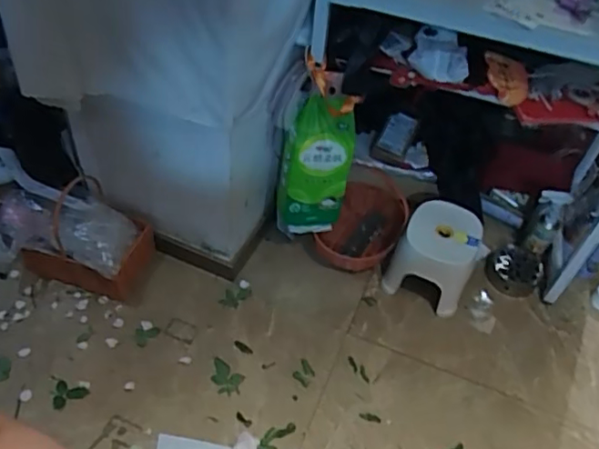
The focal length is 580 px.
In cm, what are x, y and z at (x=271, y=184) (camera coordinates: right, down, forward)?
(-7.1, -10.3, 147.7)

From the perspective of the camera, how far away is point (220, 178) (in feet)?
4.249

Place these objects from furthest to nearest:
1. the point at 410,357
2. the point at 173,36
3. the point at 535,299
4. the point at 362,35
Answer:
the point at 535,299, the point at 410,357, the point at 362,35, the point at 173,36

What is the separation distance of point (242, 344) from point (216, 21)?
73.2 centimetres

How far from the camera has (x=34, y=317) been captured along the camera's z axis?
54.16 inches

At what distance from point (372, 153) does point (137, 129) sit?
0.692m

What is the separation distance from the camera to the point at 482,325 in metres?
1.535

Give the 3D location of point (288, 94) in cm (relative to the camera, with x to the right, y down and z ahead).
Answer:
(-2.5, -29.0, 128.8)

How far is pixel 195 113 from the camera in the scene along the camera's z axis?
1157 mm

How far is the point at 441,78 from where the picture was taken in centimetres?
125.2

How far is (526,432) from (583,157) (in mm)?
758

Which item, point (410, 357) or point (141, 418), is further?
point (410, 357)

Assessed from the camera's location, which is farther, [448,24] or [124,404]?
[124,404]

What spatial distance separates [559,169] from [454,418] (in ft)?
2.575

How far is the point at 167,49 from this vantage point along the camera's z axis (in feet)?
3.617

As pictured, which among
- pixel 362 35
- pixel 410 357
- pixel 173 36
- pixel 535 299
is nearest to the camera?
pixel 173 36

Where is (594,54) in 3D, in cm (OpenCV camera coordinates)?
(56.2, -32.5, 110.6)

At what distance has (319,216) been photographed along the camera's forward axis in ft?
4.743

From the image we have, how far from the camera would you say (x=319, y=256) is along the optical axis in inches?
60.29

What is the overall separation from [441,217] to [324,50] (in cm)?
51.9

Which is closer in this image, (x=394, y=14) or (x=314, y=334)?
(x=394, y=14)

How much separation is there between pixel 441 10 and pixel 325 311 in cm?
75.8

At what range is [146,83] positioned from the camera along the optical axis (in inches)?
44.84
